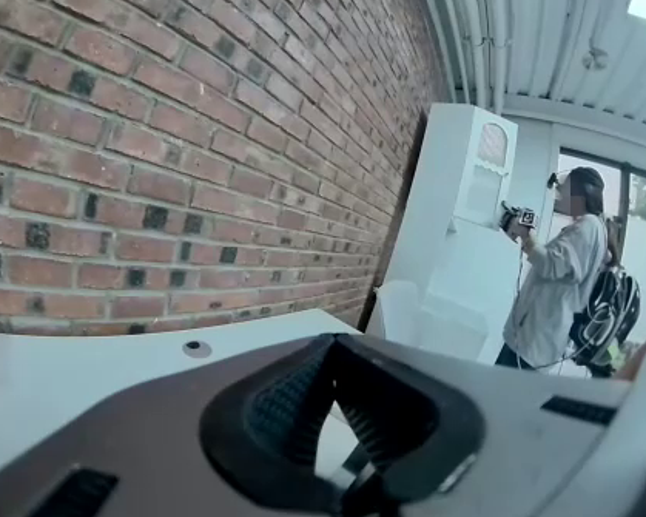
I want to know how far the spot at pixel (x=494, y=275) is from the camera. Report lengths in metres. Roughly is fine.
Maybe 1.88 m.
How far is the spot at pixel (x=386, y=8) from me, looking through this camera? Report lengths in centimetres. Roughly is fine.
59 cm, roughly.
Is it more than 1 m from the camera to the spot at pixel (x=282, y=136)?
no
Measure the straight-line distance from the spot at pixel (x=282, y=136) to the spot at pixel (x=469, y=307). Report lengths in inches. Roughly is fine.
Close to 88 in.
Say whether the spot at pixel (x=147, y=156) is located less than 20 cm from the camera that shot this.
no
